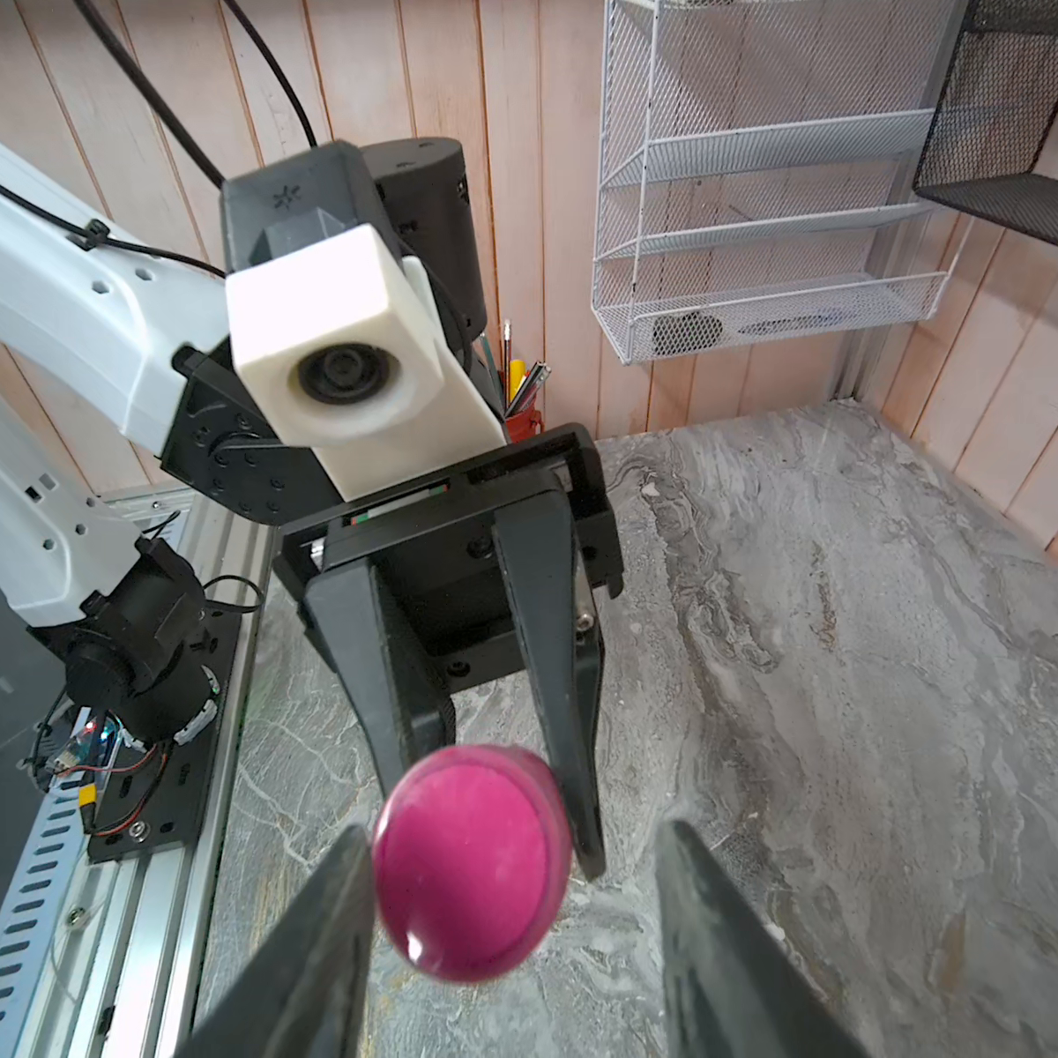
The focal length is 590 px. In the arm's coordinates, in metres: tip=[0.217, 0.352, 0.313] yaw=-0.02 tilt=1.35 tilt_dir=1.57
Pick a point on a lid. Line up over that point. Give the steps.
Lid: pixel (469, 860)
Going straight down, the gripper lands at: (525, 858)
Offset right in the picture ≈ -0.009 m
Offset up in the picture ≈ -0.001 m
Picture right, in the arm's axes = (cos(yaw), sin(yaw)) = (cos(-0.02), sin(-0.02)) = (1.000, -0.020)
Picture up, in the arm's axes = (-sin(yaw), cos(yaw)) = (0.020, 1.000)
Move = offset right × picture right + offset up × picture up = -0.009 × (1.000, -0.020) + (-0.001) × (0.020, 1.000) = (-0.009, -0.001) m
Goal = tip + move = (0.217, 0.352) + (-0.009, -0.001) = (0.208, 0.351) m
Length of the move = √((-0.009)² + (-0.001)²) = 0.009 m
Lined up already (within 0.02 m)? 0.009 < 0.02, so yes
